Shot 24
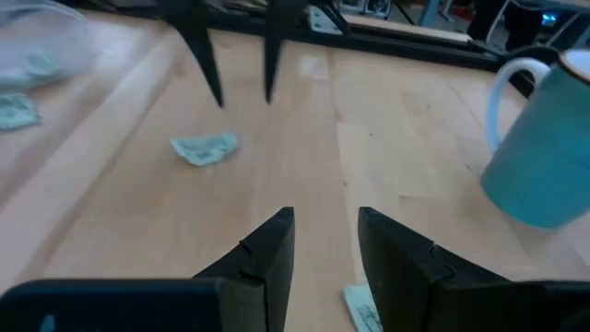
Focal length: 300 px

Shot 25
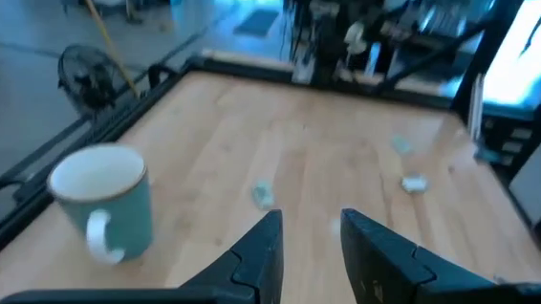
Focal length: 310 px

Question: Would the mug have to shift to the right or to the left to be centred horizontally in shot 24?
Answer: left

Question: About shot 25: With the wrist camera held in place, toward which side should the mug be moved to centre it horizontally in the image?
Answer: right

